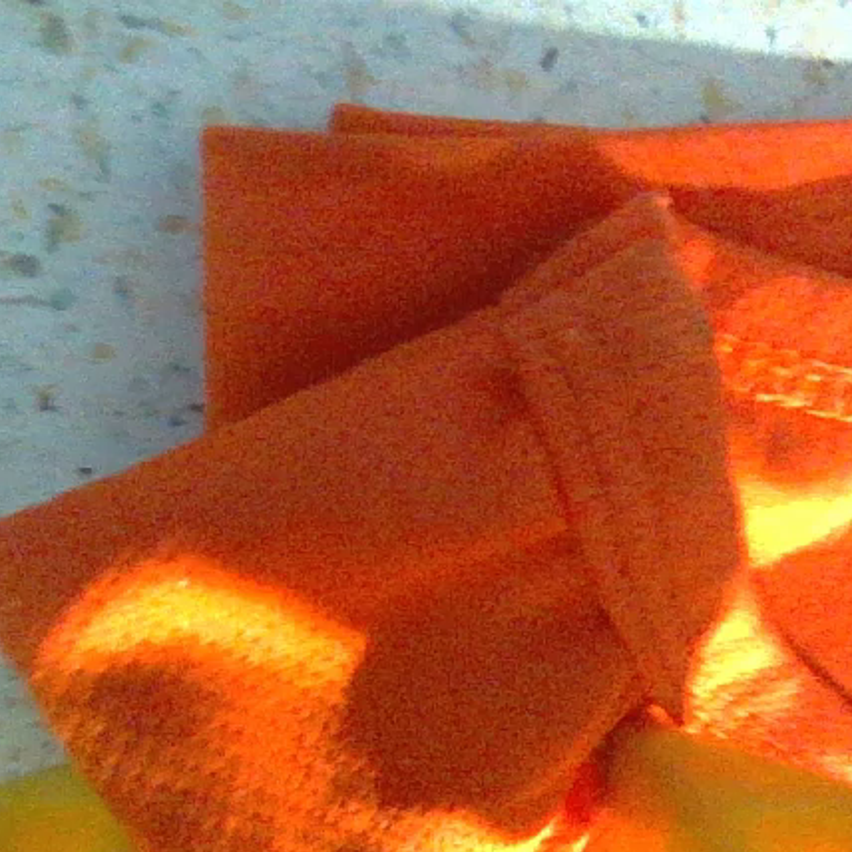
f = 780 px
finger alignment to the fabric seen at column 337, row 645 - left 0.8cm, up 2.5cm
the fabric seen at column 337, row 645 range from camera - 7.3cm
